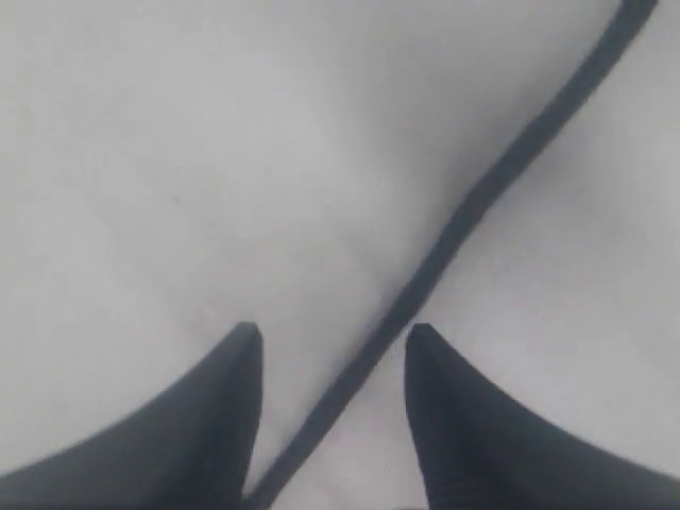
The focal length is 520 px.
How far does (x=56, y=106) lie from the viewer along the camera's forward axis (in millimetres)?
164

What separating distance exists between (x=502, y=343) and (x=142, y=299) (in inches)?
4.53

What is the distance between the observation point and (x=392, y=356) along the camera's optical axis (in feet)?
0.530

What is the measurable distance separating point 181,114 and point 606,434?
158 mm

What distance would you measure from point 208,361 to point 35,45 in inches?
4.90

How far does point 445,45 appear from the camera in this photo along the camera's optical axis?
0.459ft

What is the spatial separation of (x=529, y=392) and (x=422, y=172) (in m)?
0.074

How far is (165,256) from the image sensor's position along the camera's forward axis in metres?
0.168

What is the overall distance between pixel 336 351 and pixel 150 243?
69 mm

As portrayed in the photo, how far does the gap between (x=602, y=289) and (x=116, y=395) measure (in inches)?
6.35

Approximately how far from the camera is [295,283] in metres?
0.162

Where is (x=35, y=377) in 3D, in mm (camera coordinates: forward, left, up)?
(188, 108, -52)

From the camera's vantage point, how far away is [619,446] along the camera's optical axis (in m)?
0.156

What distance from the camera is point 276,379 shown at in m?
0.171

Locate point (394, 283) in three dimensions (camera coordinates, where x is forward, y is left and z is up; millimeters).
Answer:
(157, -17, -16)

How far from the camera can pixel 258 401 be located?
11.5cm

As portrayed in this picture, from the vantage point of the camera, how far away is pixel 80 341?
182 millimetres

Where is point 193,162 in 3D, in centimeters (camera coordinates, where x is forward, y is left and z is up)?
(16.0, 4.4, 2.1)
